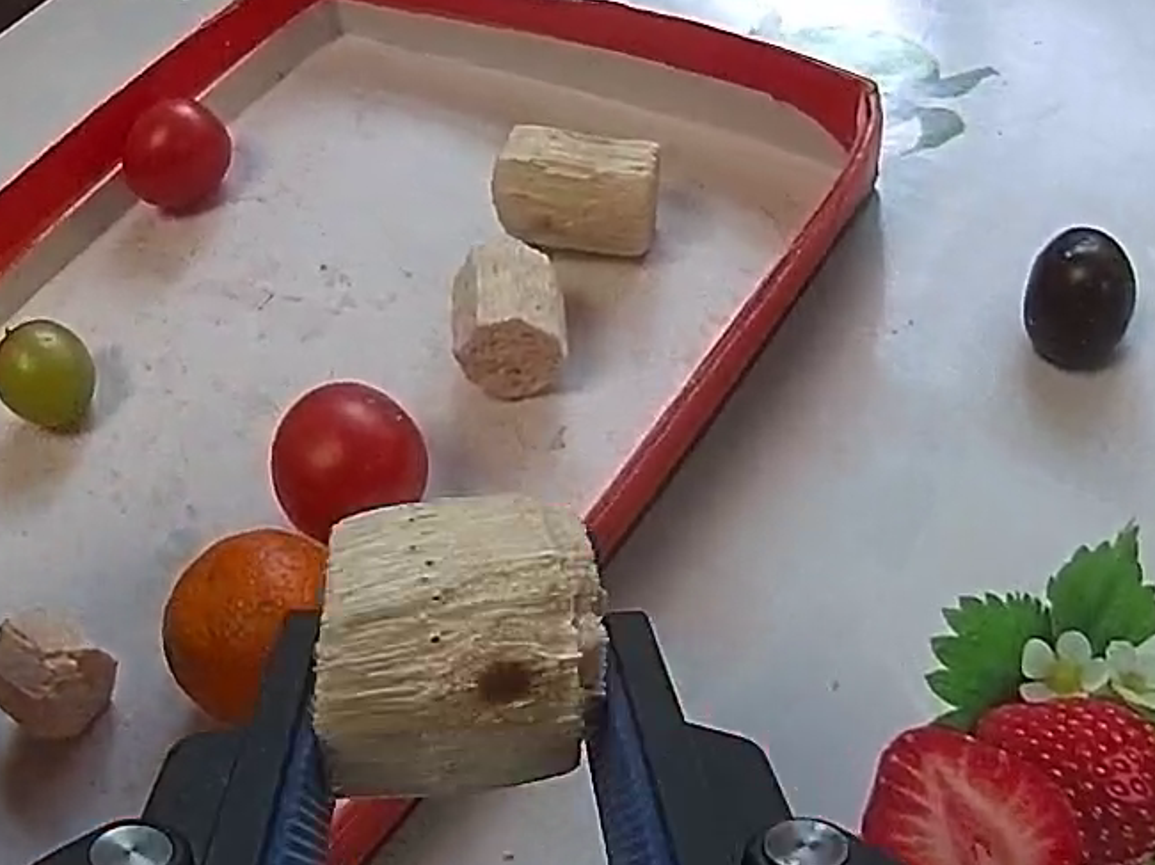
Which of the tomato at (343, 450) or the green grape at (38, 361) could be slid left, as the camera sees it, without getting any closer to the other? The green grape.
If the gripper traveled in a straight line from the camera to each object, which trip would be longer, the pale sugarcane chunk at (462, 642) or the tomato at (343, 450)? The tomato.
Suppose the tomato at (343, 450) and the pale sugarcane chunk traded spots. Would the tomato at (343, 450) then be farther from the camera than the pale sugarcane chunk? No.
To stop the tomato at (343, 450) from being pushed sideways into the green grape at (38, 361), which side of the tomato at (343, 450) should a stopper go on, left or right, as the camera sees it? Left.
